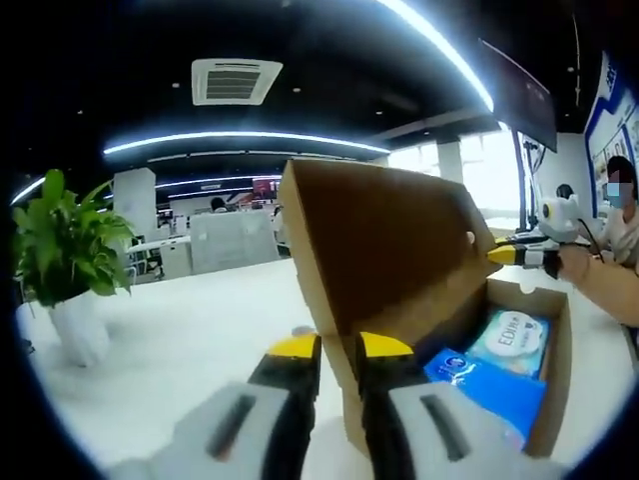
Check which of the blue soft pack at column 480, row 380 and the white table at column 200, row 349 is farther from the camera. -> the white table
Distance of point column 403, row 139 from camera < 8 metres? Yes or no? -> yes
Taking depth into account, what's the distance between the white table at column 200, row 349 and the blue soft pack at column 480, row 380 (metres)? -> approx. 0.4 metres
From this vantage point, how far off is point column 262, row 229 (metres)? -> approx. 1.1 metres
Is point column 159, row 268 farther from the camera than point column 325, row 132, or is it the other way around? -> point column 325, row 132
